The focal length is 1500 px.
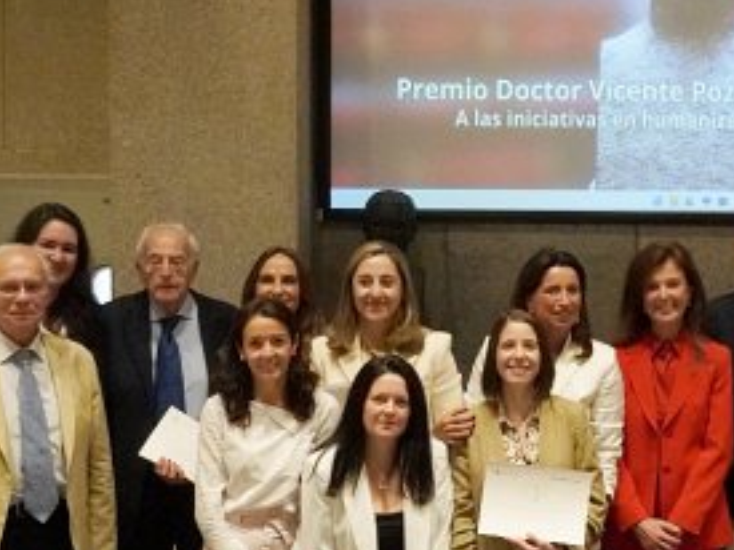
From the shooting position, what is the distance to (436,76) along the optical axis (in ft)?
21.8

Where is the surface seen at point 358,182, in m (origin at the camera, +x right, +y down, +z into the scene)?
(-0.03, -0.41, 6.71)

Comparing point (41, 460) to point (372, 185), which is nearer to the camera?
point (41, 460)

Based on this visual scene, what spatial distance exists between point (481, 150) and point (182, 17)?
141 centimetres

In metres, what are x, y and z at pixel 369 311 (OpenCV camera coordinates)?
(0.01, 0.10, 4.41)

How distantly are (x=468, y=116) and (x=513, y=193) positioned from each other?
40 centimetres

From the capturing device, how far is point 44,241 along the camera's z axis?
471 centimetres

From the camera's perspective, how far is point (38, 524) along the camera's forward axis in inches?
169

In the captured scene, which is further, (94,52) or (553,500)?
(94,52)

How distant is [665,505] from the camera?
439 cm

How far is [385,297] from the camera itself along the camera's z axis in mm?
4387

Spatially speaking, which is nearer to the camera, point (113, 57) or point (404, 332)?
point (404, 332)

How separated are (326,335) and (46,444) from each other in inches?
32.6

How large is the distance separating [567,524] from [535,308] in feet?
2.26

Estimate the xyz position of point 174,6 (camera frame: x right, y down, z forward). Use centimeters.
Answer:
(-77, -109, 622)

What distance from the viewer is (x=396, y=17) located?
662 cm

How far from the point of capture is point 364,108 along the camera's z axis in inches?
263

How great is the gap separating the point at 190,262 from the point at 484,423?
1099 millimetres

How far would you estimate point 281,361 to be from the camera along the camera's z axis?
164 inches

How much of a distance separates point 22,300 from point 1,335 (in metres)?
0.16

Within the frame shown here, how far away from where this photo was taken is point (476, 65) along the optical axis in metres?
6.64
